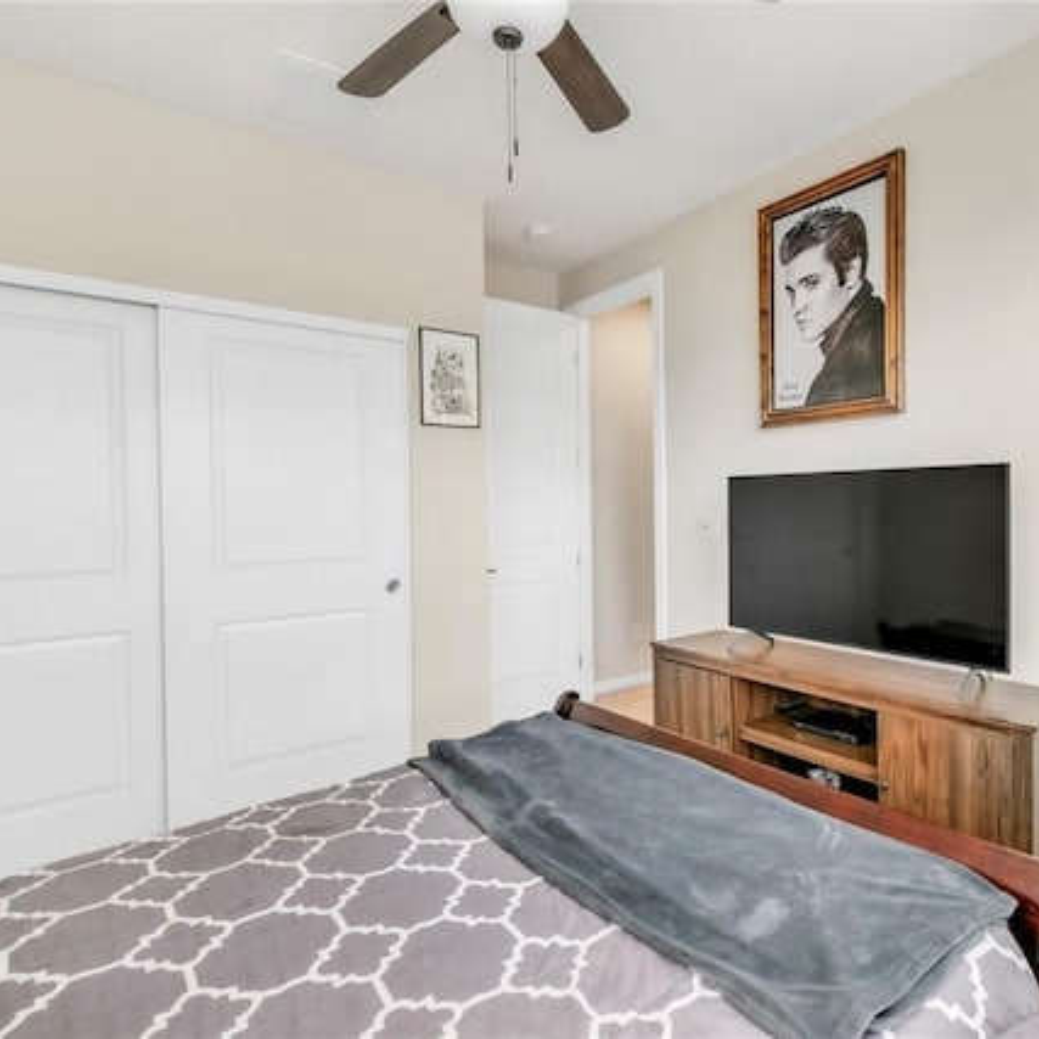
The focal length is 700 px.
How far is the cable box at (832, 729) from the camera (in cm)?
258.2
